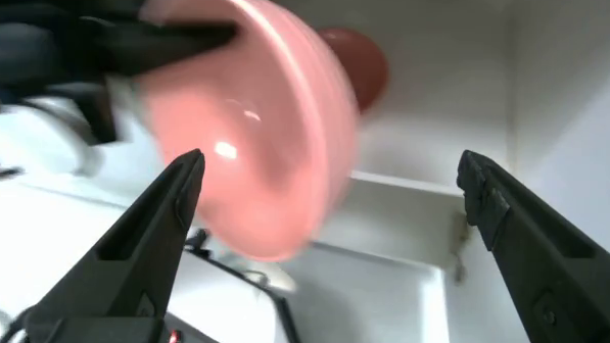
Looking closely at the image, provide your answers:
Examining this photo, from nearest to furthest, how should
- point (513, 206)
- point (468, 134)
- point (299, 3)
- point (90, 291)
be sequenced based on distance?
point (90, 291) → point (513, 206) → point (468, 134) → point (299, 3)

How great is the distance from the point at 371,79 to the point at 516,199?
29.6 cm

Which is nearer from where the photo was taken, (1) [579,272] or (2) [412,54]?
(1) [579,272]

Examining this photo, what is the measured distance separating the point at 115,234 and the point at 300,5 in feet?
1.468

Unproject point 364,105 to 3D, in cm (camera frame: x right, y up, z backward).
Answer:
(6.5, 7.2, -36.2)

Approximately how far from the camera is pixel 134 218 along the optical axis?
8.6cm

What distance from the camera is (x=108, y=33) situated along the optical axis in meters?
0.160

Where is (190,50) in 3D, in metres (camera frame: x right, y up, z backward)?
(-0.060, 0.063, -0.172)

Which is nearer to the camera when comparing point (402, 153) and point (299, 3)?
point (402, 153)

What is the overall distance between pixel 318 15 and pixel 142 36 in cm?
32.7

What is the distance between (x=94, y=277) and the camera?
0.224 ft

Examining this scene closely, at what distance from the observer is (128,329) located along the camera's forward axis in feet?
0.193

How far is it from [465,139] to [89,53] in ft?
1.012

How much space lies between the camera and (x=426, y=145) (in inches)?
12.81

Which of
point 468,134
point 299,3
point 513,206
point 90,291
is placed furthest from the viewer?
point 299,3

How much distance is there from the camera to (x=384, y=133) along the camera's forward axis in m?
0.341

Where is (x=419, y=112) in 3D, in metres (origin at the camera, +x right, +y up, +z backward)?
(0.121, 0.062, -0.344)

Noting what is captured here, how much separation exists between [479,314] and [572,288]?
334 mm

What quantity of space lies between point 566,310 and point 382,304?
61.2 centimetres

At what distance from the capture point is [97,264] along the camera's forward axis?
0.235 ft

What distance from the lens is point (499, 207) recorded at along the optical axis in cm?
9.5

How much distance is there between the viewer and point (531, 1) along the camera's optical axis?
0.285 m

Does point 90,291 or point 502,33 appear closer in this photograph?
point 90,291
